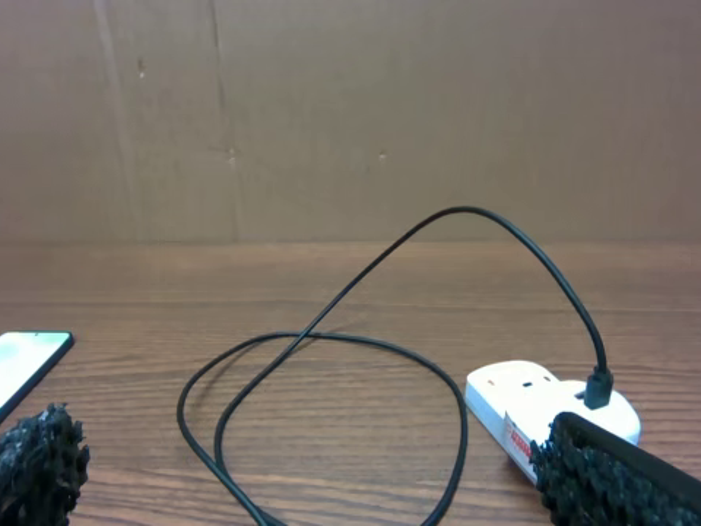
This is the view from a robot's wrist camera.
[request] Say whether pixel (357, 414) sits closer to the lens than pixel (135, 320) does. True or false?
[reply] True.
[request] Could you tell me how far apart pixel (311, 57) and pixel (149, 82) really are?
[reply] The estimated distance from pixel (149, 82) to pixel (311, 57) is 202 mm.
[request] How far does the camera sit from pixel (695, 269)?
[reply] The photo places pixel (695, 269) at a depth of 543 mm.
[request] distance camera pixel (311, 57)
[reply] The depth at pixel (311, 57) is 543 mm.
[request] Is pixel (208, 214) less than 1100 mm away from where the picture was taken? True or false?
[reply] True.
